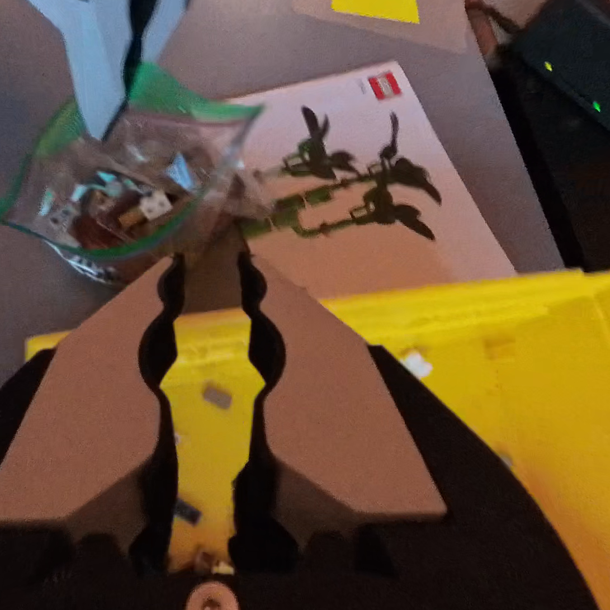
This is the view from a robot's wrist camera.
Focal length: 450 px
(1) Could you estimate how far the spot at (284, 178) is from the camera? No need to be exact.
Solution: 32 centimetres
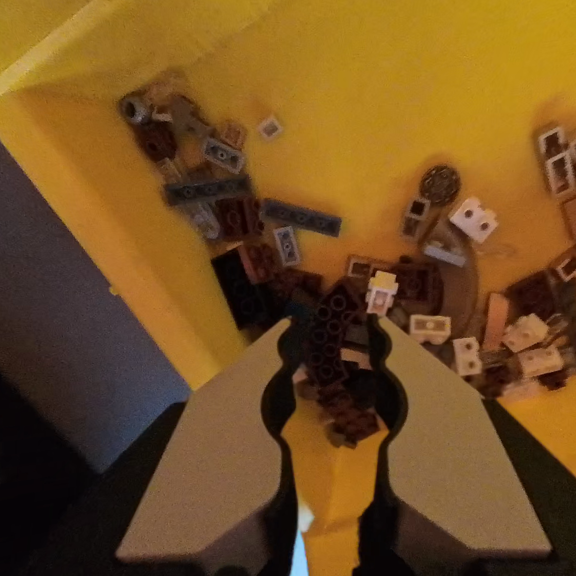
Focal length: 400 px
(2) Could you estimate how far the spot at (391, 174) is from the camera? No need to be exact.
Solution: 16 centimetres
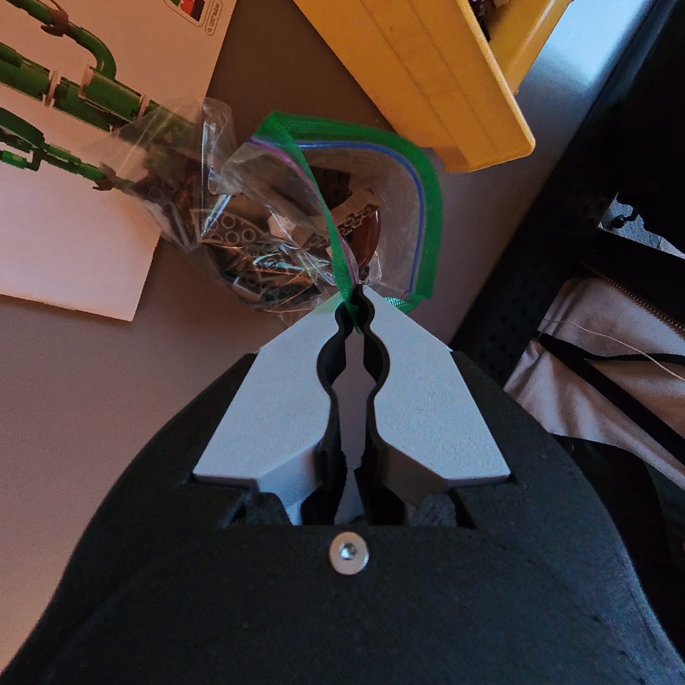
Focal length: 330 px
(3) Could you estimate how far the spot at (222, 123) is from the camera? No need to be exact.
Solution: 16 centimetres
